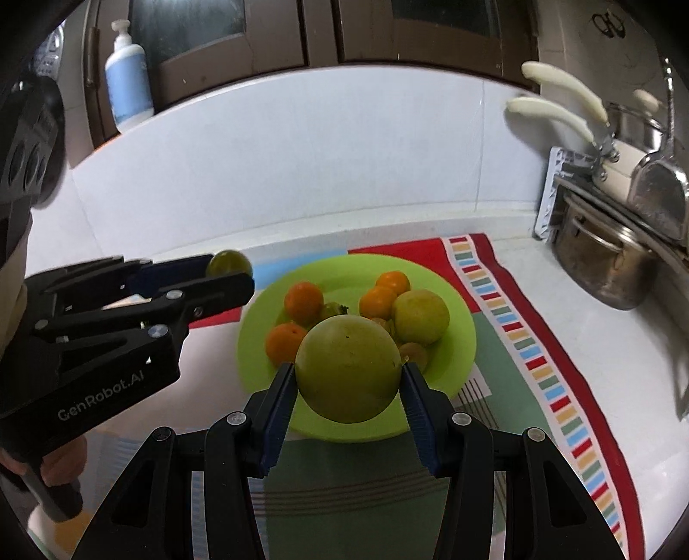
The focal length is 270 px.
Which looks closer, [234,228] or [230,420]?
[230,420]

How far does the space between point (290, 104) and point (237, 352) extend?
26.5 cm

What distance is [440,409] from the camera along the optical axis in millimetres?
78

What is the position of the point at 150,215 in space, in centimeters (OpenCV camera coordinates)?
(-26.9, -10.9, 27.5)

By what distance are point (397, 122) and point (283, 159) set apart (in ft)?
0.463

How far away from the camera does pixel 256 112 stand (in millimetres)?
230

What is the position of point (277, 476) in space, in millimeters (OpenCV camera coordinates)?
(-51, 130, 154)

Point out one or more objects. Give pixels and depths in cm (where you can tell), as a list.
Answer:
- soap bottle (129,73)
- mat (538,358): 20.4 cm
- steel pot (603,263)
- yellow-green apple (420,317): 20.7 cm
- large yellow-green round fruit (349,368): 9.4 cm
- lime-green plate (457,345): 21.1 cm

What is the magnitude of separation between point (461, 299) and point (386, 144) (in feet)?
0.651

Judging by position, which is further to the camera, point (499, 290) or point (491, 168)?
point (491, 168)

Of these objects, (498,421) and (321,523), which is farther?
(498,421)

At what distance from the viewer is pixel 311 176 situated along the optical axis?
0.293 meters

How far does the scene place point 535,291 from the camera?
10.81 inches

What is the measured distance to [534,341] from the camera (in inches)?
8.62

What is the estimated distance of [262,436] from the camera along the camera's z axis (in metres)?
0.066

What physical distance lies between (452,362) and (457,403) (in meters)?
0.034

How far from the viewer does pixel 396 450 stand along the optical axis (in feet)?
0.543

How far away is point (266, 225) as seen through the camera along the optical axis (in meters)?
0.323
